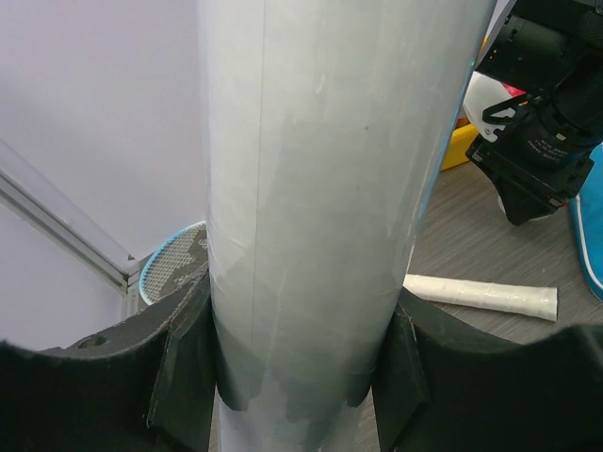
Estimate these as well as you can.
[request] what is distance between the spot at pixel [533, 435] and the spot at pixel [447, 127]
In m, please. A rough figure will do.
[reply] approx 0.05 m
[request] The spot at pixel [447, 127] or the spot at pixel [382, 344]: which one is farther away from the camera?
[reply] The farther one is the spot at pixel [382, 344].
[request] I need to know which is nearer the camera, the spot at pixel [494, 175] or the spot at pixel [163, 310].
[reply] The spot at pixel [163, 310] is nearer.
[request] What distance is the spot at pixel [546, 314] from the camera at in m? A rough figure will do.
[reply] The camera is 0.32 m from the spot at pixel [546, 314].
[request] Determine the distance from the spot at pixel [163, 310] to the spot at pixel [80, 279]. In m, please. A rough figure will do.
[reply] My estimate is 0.68 m.
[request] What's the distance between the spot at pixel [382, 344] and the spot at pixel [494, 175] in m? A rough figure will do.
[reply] Close to 0.33 m.
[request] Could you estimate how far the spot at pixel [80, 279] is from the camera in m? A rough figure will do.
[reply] 0.66 m, roughly.
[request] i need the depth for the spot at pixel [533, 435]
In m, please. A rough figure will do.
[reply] That's 0.04 m.
